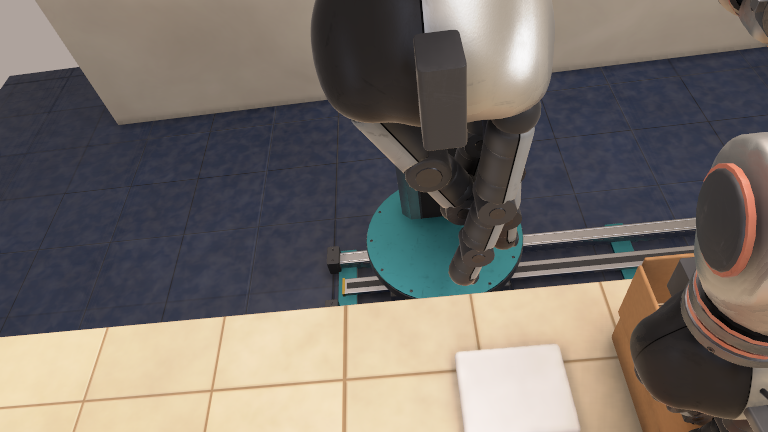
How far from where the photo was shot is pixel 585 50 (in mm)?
2176

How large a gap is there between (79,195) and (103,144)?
0.30 meters

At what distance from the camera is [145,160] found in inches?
87.32

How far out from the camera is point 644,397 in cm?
52.6

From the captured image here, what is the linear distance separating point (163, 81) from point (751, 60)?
2.42 m

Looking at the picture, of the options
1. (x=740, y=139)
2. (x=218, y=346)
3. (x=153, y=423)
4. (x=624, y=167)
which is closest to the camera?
(x=740, y=139)

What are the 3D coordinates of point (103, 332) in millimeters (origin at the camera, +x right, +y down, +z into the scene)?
(-371, 154, 701)

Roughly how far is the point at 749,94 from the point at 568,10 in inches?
30.04

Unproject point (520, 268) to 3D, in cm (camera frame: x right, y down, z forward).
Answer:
(42.1, 16.2, 163.7)

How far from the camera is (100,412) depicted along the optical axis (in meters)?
0.63

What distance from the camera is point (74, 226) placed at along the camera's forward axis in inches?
79.73

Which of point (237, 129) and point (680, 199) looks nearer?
point (680, 199)

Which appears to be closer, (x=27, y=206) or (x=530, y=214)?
(x=530, y=214)

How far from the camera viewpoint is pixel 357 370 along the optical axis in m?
0.62

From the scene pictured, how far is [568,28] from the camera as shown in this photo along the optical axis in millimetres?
2096

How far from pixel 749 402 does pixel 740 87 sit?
87.31 inches

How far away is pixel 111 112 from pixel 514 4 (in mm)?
2523

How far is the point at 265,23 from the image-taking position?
2.03 metres

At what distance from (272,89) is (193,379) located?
5.927 feet

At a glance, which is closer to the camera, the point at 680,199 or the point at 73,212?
the point at 680,199

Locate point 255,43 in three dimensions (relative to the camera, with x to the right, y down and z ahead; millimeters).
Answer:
(-509, -683, 2099)

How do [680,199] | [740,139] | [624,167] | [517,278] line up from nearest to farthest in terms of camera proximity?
1. [740,139]
2. [517,278]
3. [680,199]
4. [624,167]

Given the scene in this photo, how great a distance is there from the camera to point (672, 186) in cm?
179.9
